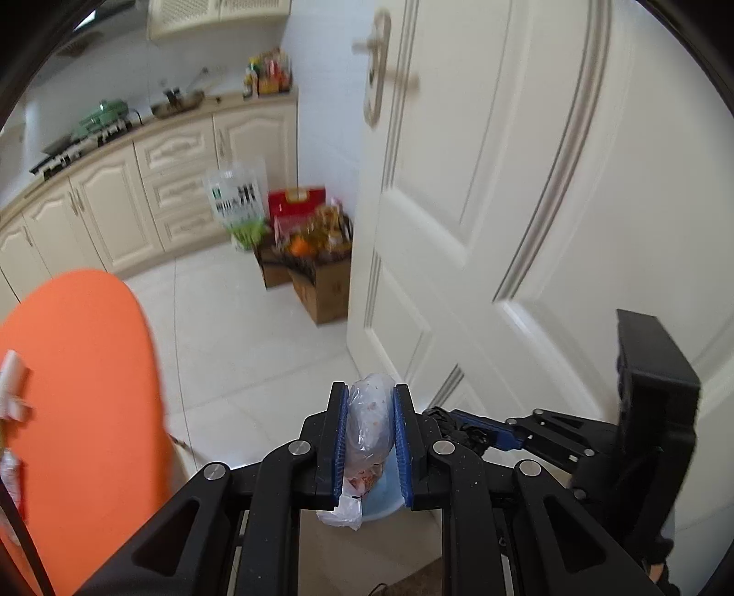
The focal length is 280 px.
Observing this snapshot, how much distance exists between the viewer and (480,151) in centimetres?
33.8

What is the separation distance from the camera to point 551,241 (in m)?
0.29

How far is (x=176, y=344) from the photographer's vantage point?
3.473ft

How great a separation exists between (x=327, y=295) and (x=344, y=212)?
33.0cm

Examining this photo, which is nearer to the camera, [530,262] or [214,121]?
[530,262]

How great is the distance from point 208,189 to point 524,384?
1.54 meters

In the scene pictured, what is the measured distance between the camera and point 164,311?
3.830 ft

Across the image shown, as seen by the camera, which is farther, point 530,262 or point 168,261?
point 168,261

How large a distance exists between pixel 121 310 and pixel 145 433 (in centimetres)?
15.6

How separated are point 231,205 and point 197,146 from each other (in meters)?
0.39

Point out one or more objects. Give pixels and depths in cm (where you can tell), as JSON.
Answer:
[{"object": "white door", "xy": [527, 206], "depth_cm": 30.8}, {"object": "cream kitchen cabinets", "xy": [152, 193], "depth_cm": 115.3}, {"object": "orange round table", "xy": [77, 404]}, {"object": "light blue bin", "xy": [383, 502]}, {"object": "clear plastic bag", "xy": [367, 426]}]

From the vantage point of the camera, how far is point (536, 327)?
348 millimetres

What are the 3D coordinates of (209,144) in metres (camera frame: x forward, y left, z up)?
(1.125, 0.820, 0.852)

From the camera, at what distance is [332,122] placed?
97.8 centimetres

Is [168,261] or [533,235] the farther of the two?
[168,261]

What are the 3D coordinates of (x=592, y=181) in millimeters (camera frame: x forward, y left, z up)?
(213, -227, 135)

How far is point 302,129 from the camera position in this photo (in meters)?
1.21

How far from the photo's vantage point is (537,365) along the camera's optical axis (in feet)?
1.15
